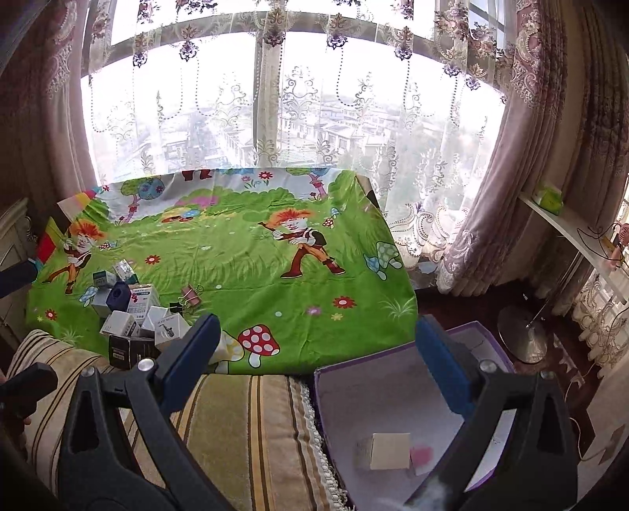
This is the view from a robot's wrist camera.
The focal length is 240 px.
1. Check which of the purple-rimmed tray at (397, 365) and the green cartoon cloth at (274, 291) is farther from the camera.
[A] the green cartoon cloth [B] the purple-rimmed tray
A
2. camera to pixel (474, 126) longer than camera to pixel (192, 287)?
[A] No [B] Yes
B
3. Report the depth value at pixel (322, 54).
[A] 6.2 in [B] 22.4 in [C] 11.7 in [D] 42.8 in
B
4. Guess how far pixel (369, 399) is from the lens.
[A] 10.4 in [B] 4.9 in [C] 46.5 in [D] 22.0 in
A
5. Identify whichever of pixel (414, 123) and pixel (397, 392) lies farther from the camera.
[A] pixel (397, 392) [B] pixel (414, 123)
B
